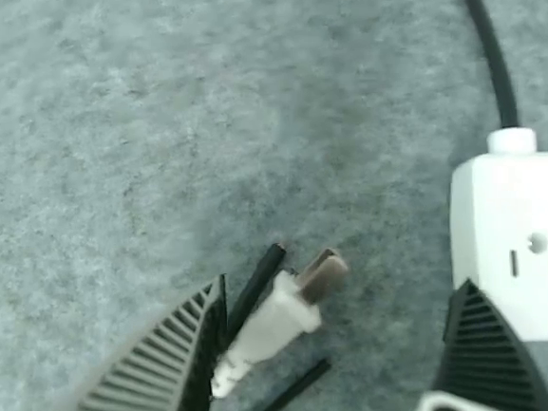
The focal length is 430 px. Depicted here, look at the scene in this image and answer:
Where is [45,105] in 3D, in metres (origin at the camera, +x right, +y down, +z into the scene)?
(-0.079, -0.034, 0.149)

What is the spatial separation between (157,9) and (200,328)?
113 mm

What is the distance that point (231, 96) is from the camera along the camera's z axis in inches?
5.71

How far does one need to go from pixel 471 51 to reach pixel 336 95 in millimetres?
46

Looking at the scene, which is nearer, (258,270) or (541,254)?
(541,254)

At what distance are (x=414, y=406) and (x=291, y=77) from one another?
11.0 centimetres

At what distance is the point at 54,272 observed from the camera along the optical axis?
0.14 m

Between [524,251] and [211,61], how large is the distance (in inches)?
4.40

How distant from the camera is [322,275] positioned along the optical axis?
4.53 inches

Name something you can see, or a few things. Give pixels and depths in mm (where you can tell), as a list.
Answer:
- grey felt bench (111,109): 147 mm
- black cord (498,66)

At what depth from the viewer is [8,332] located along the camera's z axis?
139 millimetres

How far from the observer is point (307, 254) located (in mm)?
136

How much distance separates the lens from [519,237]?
0.11 meters

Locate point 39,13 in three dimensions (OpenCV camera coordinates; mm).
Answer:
(-84, -69, 154)

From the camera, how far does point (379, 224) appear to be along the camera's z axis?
13.5cm

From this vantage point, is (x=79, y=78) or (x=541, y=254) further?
(x=79, y=78)

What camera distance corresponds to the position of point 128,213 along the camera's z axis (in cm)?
14.2

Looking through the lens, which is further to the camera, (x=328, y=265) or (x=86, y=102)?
(x=86, y=102)
